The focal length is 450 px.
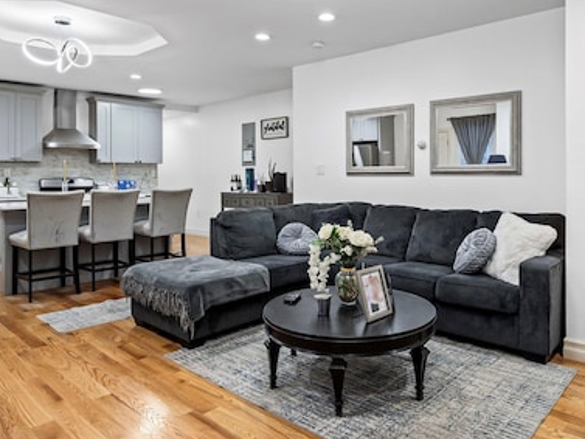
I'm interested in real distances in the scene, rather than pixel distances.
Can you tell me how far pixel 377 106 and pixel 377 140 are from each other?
0.37m

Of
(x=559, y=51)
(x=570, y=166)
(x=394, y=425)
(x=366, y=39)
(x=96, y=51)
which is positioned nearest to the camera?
(x=394, y=425)

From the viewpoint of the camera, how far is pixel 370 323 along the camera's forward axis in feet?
7.89

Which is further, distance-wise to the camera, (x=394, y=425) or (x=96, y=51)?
(x=96, y=51)

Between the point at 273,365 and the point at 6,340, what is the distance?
2.24 metres

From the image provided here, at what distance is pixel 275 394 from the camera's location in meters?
2.58

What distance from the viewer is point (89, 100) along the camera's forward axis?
7409 millimetres

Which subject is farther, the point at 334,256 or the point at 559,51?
the point at 559,51

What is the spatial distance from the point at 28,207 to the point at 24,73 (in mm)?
2721

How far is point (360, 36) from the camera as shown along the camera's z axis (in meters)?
4.23

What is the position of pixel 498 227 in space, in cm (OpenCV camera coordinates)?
(157, 6, 327)

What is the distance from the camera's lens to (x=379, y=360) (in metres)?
2.91

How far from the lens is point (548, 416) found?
2.23 meters

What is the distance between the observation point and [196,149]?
29.2ft

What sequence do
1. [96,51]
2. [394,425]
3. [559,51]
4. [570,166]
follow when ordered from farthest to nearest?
[96,51] → [559,51] → [570,166] → [394,425]

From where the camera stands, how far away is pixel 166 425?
2366 mm

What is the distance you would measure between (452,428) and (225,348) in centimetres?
166

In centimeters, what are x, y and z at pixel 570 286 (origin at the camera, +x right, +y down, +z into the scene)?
(185, 44, 286)

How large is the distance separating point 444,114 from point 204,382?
10.0 feet

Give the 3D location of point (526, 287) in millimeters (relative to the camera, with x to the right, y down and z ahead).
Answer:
(1493, 430, 2754)

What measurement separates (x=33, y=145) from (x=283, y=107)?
12.1 ft

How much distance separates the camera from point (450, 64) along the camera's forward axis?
404 centimetres

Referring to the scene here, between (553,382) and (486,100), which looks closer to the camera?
(553,382)
